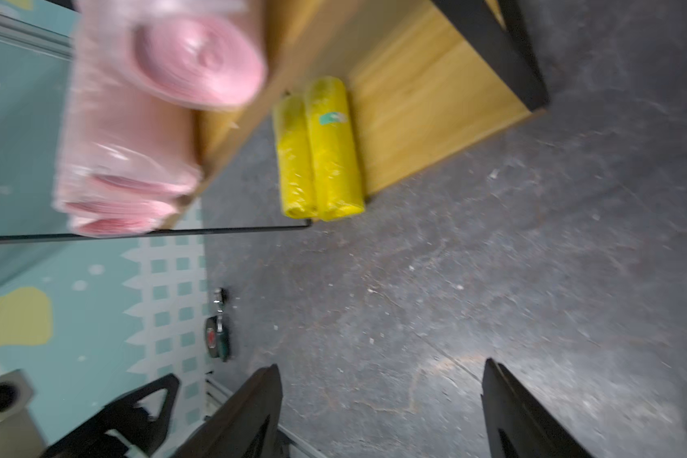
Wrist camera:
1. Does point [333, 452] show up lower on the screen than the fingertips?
yes
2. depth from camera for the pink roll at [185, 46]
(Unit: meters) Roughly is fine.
0.10 m
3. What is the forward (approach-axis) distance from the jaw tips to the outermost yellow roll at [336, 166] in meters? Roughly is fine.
0.21 m
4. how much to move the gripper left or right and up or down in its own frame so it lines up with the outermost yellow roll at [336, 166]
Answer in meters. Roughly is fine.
0.04 m to the left / 0.02 m up
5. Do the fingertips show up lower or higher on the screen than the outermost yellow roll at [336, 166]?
lower
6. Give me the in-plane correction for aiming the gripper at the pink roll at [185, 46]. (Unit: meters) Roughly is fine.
0.07 m to the left / 0.10 m up
